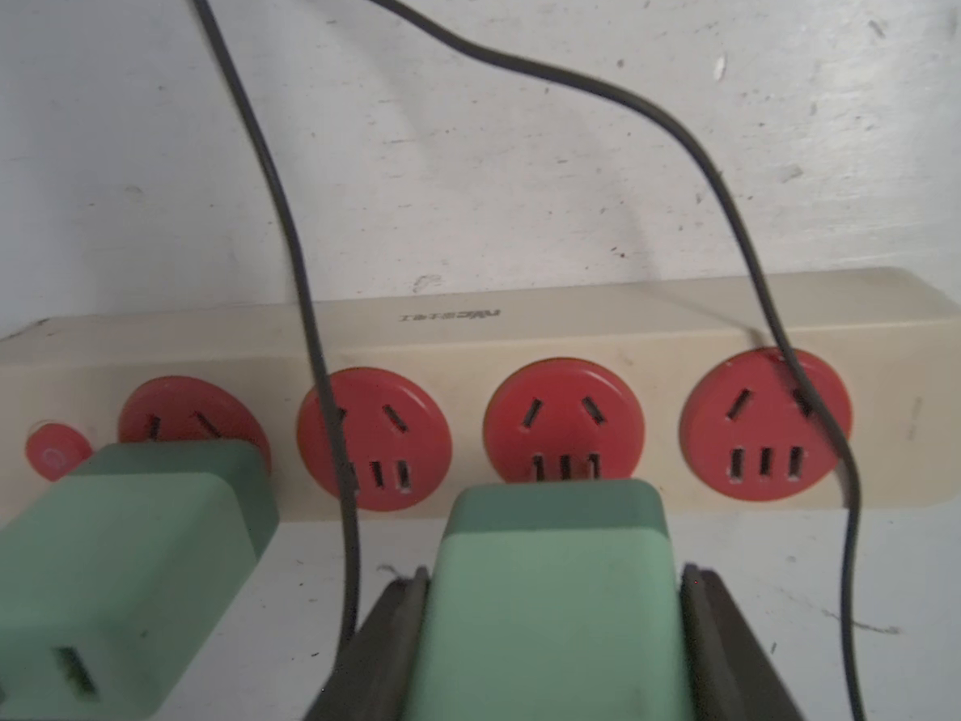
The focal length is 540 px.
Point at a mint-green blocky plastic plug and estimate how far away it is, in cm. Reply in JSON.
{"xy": [84, 607], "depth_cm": 8.5}
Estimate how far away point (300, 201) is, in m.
0.139
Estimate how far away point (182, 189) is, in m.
0.140
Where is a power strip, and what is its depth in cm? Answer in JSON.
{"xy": [25, 408], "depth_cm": 12.9}
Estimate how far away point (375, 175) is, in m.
0.135
